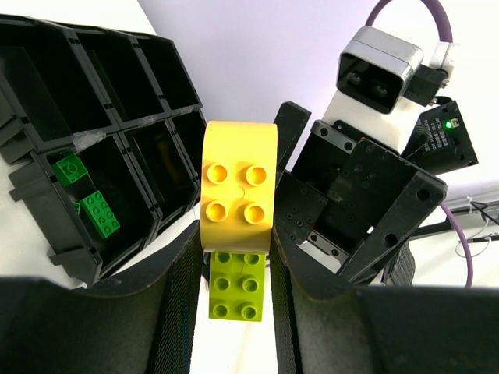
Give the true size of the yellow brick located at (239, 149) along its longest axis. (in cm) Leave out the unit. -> 5.7
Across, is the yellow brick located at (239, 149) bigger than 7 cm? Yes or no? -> no
